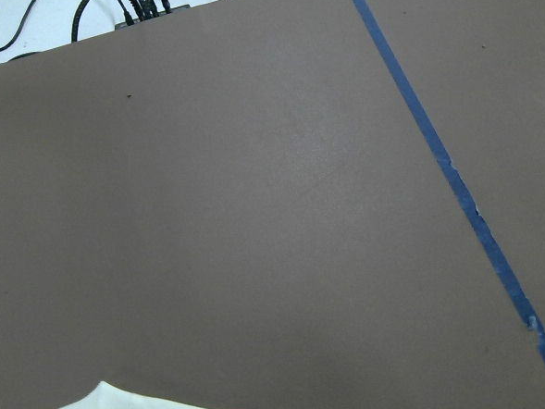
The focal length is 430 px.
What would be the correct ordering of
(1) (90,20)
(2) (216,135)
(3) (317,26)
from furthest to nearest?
(1) (90,20) → (3) (317,26) → (2) (216,135)

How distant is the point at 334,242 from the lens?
0.296 m

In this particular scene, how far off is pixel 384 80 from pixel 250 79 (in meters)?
0.110

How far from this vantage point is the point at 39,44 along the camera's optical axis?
21.62 inches

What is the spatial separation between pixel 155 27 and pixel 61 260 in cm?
22.3

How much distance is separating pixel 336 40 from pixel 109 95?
199 millimetres

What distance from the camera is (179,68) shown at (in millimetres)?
371

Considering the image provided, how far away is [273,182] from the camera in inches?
12.54

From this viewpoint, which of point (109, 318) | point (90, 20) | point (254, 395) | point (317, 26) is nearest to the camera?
point (254, 395)

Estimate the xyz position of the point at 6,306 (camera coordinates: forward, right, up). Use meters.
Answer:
(0.296, -0.184, -0.071)

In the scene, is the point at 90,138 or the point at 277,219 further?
the point at 90,138

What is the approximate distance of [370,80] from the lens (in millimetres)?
349

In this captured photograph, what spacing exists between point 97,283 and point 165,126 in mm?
133

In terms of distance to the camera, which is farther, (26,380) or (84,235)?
(84,235)

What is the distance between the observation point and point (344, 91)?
0.347m

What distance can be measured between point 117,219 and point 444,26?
31.2 centimetres

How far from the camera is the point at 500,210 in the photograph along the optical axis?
295 millimetres

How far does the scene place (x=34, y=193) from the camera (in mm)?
331

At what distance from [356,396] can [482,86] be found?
0.252 m

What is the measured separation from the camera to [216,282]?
29.1 cm

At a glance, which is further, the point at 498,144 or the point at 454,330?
the point at 498,144

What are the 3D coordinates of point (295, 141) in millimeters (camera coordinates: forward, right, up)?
(332, 18, 49)

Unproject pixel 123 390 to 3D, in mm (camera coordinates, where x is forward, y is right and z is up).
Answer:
(266, -93, -116)
